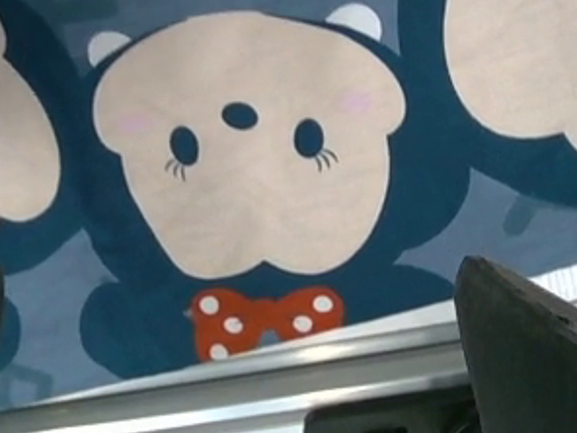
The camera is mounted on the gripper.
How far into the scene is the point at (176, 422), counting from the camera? Approximately 0.424 m
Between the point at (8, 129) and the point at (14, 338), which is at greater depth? The point at (14, 338)
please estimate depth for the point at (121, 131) Approximately 0.335 m
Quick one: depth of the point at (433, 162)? Approximately 0.332 m
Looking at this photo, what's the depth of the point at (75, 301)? Approximately 0.383 m
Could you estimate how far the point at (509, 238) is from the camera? Approximately 0.348 m
